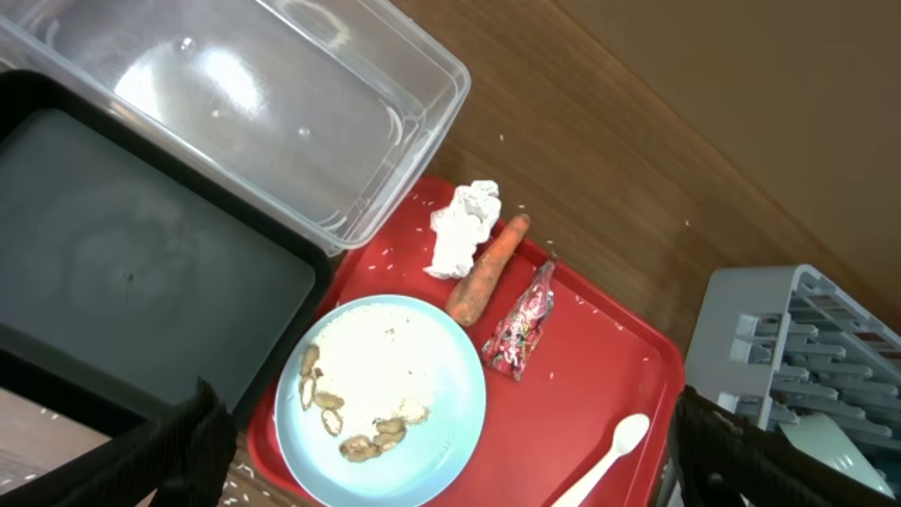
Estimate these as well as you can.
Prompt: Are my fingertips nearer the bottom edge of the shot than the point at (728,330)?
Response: Yes

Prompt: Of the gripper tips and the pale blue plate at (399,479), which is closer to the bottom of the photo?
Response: The pale blue plate at (399,479)

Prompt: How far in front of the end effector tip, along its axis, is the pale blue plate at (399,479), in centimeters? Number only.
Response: 20.2

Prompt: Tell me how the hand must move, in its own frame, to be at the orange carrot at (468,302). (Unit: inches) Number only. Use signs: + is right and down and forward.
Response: [0.6, 6.0, 11.3]

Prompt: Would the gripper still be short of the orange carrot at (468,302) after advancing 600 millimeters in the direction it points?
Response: No

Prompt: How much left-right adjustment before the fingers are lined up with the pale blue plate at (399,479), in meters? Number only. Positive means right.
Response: -0.046

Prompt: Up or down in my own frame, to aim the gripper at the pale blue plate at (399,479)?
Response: down

